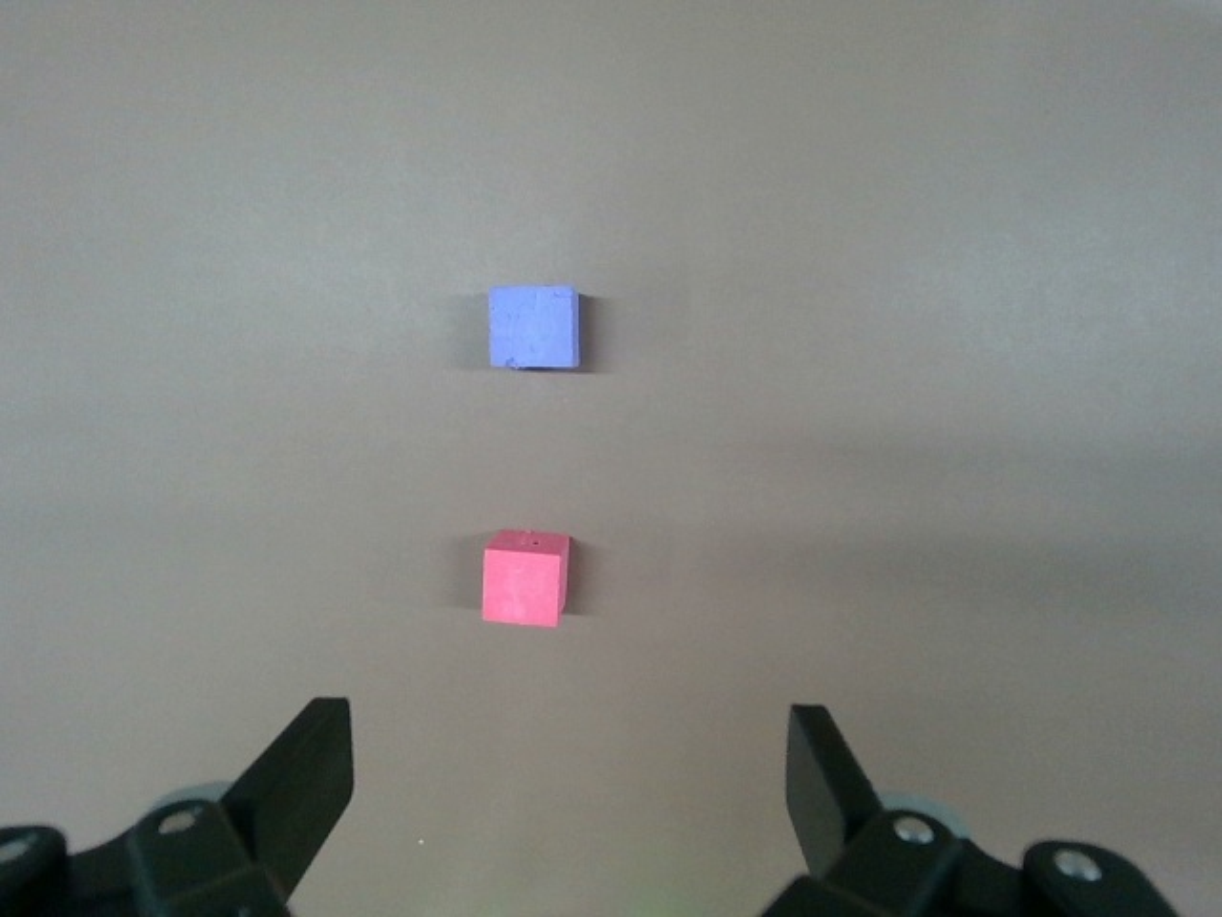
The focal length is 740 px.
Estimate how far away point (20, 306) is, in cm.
61.6
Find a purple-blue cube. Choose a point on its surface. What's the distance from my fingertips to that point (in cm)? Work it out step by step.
Where the fingertips would meet: pixel (570, 746), depth ≈ 16.4 cm
Purple-blue cube: pixel (531, 319), depth ≈ 54.4 cm
Forward = object depth − fingertip depth = 54.4 − 16.4 = 38.0 cm
Right of the fingertips ≈ -5.2 cm
Down from the fingertips ≈ -17.0 cm
Straight-line distance = √(forward² + right² + down²) = √(38.0² + (-5.2)² + (-17.0)²) = 42.0 cm
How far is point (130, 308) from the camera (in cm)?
61.3
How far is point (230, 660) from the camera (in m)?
0.660
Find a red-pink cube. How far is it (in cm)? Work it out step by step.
Location: (524, 562)
Edge pixels: (521, 623), (528, 531)
Span in pixels = √((528 − 521)² + (623 − 531)²) = 92 px
Real span ≈ 7.5 cm
Distance from the camera = focal length × real span ÷ span in pixels = 740 × 7.5 ÷ 92 = 60.3 cm
